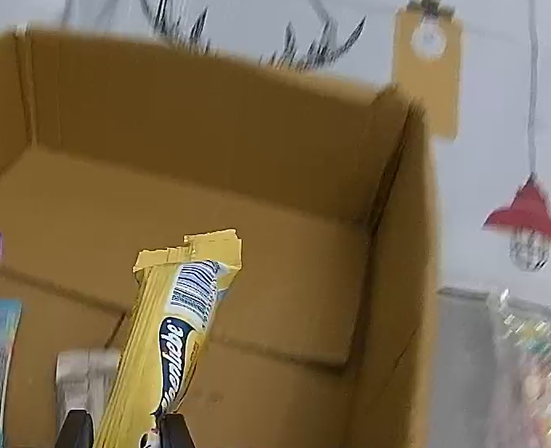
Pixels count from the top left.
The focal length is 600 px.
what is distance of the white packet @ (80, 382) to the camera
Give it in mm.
271 mm.
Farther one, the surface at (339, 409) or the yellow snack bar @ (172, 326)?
The surface at (339, 409).
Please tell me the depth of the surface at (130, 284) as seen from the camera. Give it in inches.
13.4 in.
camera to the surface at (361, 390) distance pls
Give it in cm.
28.0 cm.
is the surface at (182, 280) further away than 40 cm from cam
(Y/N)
N.
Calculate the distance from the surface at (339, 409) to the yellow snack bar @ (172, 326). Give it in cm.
16.6 cm.
